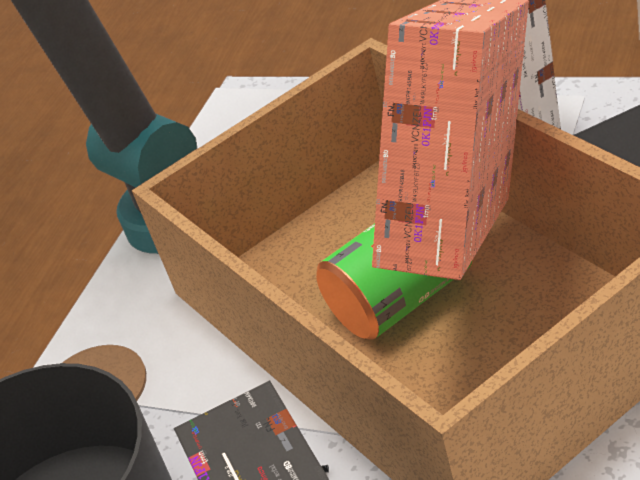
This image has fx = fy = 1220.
What distance separates the box at (447, 133) from the camera, in metres? Number only. -> 0.756
camera to the point at (415, 47) distance pls
In metres, please. Number only. -> 0.747
In this picture, how far from the camera is the point at (273, 354), in metres? Number only. -> 0.937
Check whether the distance from the camera to the point at (148, 163) exceeds 1.7 m. Answer yes or no. -> no
